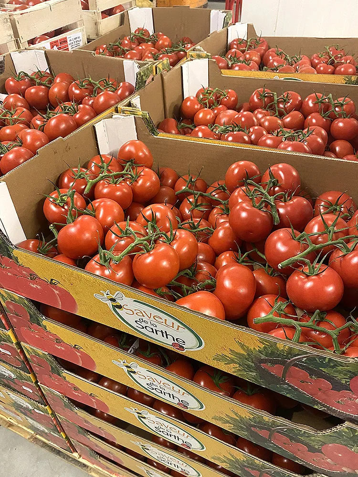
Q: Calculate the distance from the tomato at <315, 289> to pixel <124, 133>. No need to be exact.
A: 49 cm
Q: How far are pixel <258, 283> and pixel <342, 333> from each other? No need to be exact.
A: 14 cm
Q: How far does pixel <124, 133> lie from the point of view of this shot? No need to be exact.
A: 100 cm
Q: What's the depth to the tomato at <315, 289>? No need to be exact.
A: 68 cm
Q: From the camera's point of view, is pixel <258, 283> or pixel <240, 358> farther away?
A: Pixel <258, 283>
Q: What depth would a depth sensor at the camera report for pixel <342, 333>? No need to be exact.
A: 68 cm
